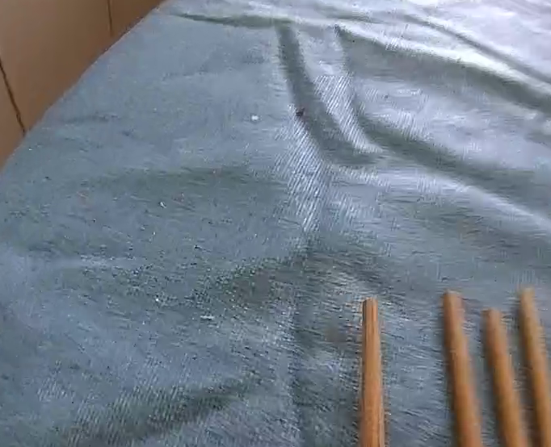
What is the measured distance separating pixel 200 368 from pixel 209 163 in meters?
0.084

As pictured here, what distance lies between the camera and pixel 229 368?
0.140 metres

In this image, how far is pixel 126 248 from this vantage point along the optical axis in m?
0.167

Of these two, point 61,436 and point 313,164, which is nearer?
point 61,436

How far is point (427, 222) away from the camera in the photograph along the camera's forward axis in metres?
0.179

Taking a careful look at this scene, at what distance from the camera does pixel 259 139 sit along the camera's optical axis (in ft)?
0.668

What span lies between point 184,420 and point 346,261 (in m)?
0.074

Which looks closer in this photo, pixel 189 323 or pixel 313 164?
pixel 189 323

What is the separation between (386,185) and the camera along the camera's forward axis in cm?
19.0

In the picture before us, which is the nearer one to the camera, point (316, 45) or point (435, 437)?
point (435, 437)

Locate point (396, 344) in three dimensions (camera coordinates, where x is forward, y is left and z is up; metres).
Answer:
(0.146, -0.037, -0.037)

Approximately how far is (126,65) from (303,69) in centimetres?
8.9

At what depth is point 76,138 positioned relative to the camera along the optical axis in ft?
0.671

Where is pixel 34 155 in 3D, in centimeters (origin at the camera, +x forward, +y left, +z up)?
(19.9, 10.5, 3.5)

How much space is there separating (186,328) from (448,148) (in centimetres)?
13.4

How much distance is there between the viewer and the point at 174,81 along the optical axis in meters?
0.230

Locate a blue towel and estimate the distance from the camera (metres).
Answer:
[136, 270], 0.161 metres

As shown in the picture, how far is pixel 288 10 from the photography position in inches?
11.10
